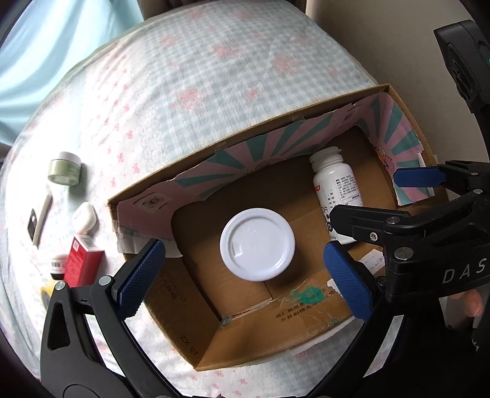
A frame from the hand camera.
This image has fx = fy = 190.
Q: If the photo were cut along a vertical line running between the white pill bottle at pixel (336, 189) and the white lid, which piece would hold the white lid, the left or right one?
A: Left
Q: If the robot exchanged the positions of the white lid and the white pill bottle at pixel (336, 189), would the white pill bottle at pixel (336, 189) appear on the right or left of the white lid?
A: Left
